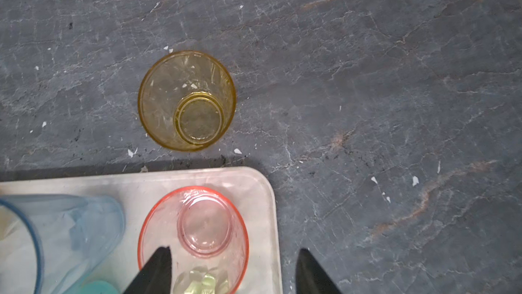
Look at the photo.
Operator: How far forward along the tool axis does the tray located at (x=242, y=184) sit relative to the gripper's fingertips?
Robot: 15.8 cm
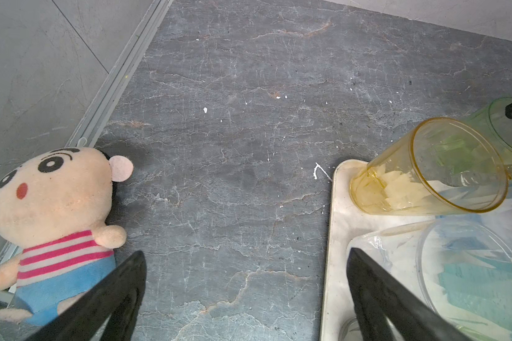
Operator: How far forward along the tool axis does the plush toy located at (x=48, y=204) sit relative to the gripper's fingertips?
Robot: 9.9 cm
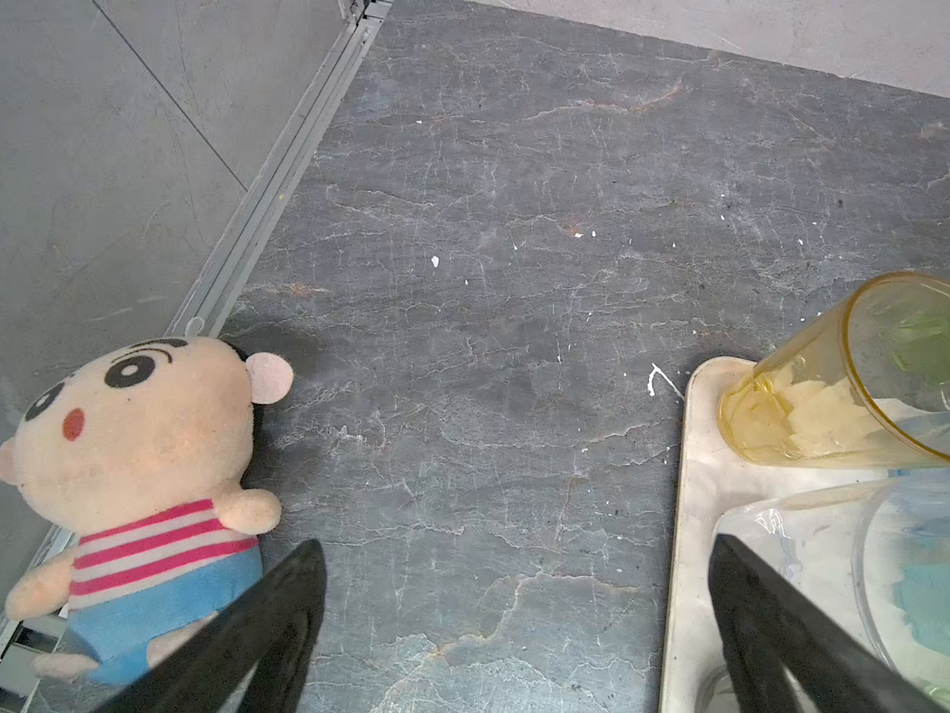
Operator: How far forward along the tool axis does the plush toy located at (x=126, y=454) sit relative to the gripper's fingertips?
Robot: 9.6 cm
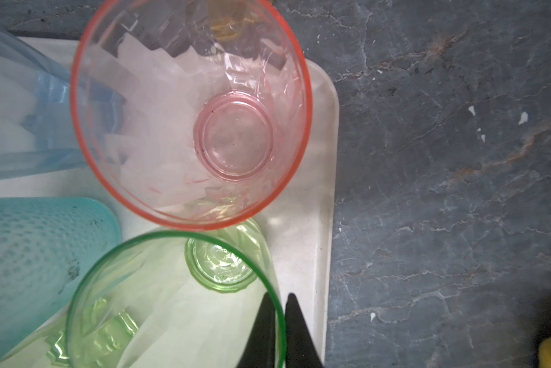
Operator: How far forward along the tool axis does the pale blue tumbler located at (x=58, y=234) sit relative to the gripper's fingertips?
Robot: 2.8 cm
